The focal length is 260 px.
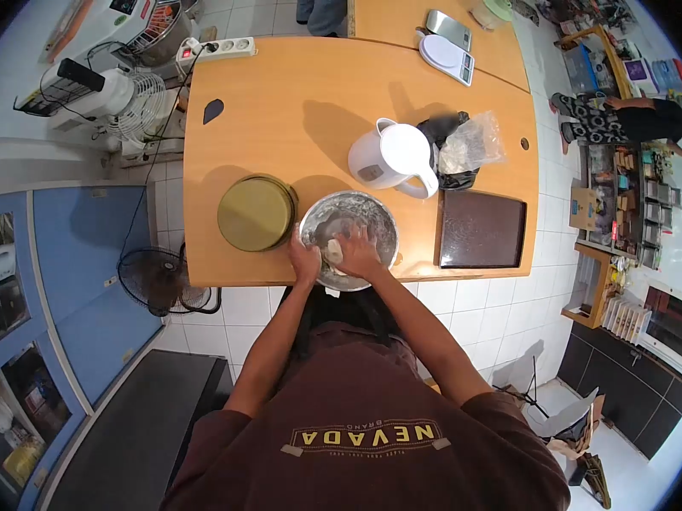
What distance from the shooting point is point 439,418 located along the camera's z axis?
0.243m

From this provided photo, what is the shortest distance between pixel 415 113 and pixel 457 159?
0.182m

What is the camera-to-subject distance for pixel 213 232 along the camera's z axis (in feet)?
2.078

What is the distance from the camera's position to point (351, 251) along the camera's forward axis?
59.5 centimetres

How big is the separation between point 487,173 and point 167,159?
1.522 metres

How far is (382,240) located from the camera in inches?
26.26

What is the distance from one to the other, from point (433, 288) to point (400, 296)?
1157 millimetres

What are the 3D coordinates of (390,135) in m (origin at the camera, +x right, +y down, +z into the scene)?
(0.096, -0.230, 0.460)

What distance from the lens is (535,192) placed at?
760 mm

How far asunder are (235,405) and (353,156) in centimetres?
59.2

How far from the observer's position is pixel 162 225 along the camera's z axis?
1246mm

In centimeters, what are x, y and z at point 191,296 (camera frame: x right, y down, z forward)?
(-71.4, 19.1, 110.3)

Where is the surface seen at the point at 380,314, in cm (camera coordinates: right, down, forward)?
(9.0, 13.2, 57.9)

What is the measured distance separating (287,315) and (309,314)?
0.239 feet

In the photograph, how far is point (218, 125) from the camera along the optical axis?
579 mm

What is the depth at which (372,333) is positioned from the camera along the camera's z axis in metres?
0.496

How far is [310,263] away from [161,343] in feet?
4.046

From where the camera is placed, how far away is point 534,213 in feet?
2.543
